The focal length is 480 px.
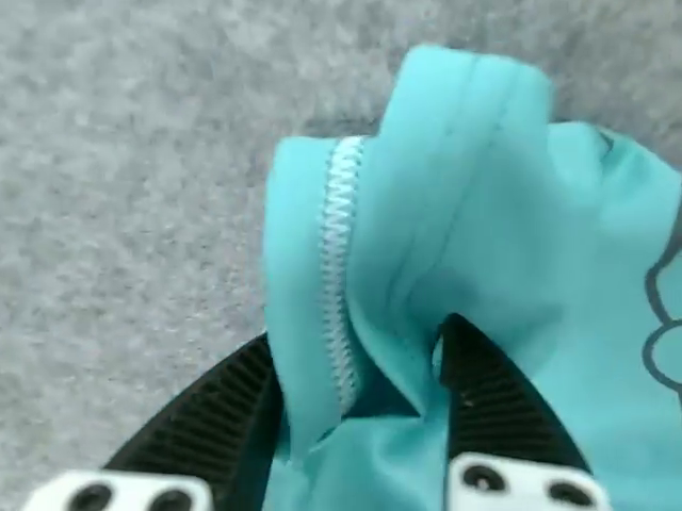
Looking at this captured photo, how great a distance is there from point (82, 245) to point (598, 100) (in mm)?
121

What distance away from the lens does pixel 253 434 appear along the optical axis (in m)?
0.091

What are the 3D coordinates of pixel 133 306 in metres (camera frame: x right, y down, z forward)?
(-0.051, 0.015, 0.126)

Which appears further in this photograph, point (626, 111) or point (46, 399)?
point (46, 399)

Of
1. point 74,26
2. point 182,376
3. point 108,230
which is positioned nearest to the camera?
point 74,26

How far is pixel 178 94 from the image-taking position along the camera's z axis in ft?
0.334

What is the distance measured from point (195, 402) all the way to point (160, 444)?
11 mm

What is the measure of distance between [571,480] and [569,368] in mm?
55

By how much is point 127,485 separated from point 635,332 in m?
0.114

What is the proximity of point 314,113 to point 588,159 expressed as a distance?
0.059 m

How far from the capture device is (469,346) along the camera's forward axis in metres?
0.108

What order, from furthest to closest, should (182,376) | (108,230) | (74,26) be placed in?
1. (182,376)
2. (108,230)
3. (74,26)

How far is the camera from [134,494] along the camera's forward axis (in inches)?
2.76

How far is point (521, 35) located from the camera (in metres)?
0.098

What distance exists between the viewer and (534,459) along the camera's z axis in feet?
0.258

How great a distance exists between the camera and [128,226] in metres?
0.116

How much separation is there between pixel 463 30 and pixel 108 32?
0.230ft

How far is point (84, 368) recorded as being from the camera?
0.444 ft

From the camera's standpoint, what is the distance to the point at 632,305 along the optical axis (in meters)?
0.114

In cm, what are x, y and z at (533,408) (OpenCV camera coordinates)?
(3.8, 2.9, 9.0)

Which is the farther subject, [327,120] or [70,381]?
[70,381]

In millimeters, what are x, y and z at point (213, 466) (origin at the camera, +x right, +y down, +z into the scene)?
(-19, 36, 81)

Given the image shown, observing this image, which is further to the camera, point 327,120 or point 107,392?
point 107,392
